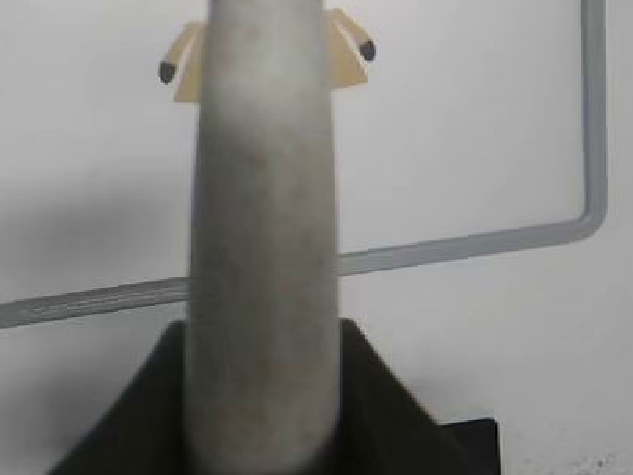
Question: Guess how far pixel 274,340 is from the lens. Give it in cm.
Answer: 8.9 cm

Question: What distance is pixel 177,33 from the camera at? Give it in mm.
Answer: 232 mm

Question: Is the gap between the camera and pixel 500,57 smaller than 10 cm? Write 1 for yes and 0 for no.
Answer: 0

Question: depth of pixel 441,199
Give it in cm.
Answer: 25.9 cm

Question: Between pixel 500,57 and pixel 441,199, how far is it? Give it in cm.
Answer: 4.9 cm

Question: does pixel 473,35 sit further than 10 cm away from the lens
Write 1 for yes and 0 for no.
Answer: 1

